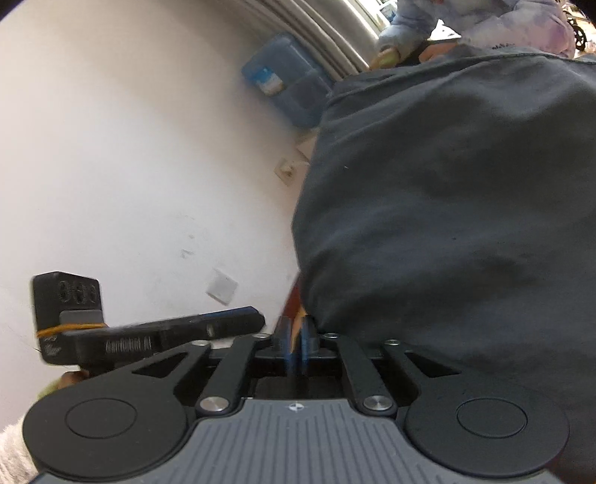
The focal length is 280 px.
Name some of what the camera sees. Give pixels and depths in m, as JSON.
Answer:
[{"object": "dark garment", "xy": [449, 194], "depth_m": 0.121}]

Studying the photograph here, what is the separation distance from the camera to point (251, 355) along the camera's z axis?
0.080 meters

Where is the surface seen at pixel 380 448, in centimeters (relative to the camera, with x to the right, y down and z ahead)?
(1.6, 4.0, 4.2)

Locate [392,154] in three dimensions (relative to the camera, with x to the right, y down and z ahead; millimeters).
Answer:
(53, -49, 145)

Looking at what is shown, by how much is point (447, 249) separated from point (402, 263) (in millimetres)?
22

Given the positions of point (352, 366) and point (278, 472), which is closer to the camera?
point (278, 472)

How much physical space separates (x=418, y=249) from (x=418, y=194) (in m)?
0.031

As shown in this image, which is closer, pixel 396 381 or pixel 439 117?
pixel 396 381

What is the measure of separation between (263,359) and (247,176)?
0.903m

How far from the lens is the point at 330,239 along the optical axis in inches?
5.97

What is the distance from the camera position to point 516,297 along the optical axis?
0.085 m

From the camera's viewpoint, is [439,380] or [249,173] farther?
[249,173]

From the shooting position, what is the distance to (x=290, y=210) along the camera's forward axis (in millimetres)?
1048

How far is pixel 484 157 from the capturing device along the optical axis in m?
0.109

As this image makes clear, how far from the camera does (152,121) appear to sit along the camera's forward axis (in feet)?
2.342

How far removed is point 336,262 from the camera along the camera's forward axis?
145 mm

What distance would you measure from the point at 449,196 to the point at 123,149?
817 millimetres

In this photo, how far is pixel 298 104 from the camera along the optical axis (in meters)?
0.931
